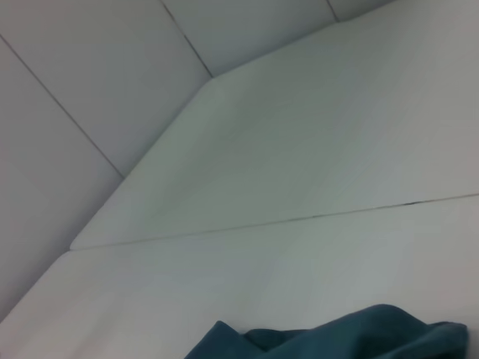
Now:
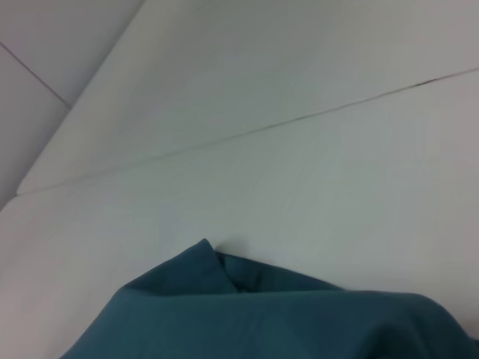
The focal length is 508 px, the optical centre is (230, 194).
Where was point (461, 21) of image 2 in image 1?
[445, 158]
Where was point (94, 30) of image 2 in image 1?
[152, 114]
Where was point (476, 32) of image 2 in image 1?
[454, 169]
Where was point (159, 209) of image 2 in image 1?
[194, 277]
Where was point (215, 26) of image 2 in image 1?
[255, 126]
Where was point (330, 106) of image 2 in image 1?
[340, 210]
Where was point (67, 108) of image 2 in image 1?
[121, 177]
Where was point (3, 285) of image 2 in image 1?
[54, 328]
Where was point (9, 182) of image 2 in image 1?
[63, 238]
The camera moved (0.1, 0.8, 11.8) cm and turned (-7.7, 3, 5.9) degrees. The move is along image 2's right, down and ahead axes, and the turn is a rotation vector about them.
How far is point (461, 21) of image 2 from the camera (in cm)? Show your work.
Same point in image 1: (445, 158)
Lens distortion: small
Corrected for the turn = (445, 158) rotated by (7.7, -3, -5.9) degrees = (410, 69)
Disparity in x = 410 - 461 = -51 px
Pixels from centre = 410 - 230 = 180 px
Depth = (focal length * move right - pixels from centre * move ahead) / disparity = (508 * 0.1 - 180 * 11.8) / (-51) = (50.8 - 2124) / (-51) = -2073.2 / (-51) = 40.7 cm
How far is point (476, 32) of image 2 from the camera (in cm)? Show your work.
Same point in image 1: (454, 169)
Lens distortion: small
Corrected for the turn = (454, 169) rotated by (7.7, -3, -5.9) degrees = (420, 79)
Disparity in x = 420 - 476 = -56 px
Pixels from centre = 420 - 230 = 190 px
Depth = (focal length * move right - pixels from centre * move ahead) / disparity = (508 * 0.1 - 190 * 11.8) / (-56) = (50.8 - 2242) / (-56) = -2191.2 / (-56) = 39.1 cm
